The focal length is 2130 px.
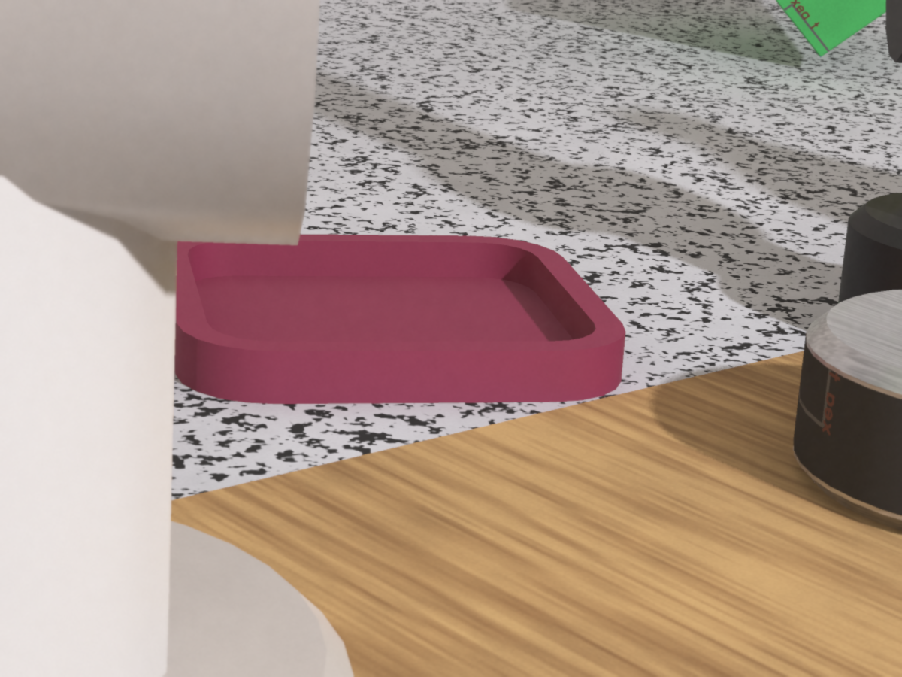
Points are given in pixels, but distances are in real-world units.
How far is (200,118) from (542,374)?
286mm

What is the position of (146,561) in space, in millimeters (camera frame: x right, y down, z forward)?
(-40, 29, 281)

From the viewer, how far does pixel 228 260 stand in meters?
0.595

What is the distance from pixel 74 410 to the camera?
0.260m

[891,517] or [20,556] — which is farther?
[891,517]

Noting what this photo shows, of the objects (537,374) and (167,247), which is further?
(537,374)

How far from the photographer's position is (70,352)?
0.845 feet

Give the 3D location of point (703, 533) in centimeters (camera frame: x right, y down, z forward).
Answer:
(5.3, 4.1, 44.4)

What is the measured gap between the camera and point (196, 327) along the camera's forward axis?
1.691 ft

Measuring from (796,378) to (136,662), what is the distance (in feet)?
0.977

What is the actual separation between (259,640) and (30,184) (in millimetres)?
87

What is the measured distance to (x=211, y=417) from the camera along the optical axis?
49.5cm

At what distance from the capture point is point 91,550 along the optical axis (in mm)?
268

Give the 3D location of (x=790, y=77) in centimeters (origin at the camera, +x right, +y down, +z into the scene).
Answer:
(15.5, -11.9, 97.4)

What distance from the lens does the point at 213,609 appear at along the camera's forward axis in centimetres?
31.3

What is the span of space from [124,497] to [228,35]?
0.069 m

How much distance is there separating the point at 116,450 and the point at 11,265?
0.101 feet

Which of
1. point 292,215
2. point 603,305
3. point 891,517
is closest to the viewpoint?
point 292,215

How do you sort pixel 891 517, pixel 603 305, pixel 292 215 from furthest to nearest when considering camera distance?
pixel 603 305, pixel 891 517, pixel 292 215

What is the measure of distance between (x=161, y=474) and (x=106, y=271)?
0.113ft

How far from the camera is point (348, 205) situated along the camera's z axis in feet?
2.278

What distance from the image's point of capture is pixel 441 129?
2.682 ft
